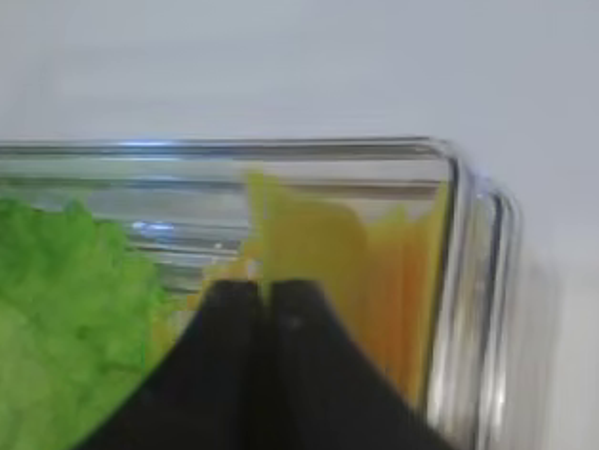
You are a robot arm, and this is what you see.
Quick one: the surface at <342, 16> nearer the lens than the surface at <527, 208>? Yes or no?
No.
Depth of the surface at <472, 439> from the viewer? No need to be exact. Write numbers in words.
Seven inches.
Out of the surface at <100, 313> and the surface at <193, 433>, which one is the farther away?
The surface at <100, 313>.
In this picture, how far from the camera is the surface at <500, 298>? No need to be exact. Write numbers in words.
Eight inches.
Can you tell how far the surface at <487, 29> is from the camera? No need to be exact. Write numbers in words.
Ten inches.
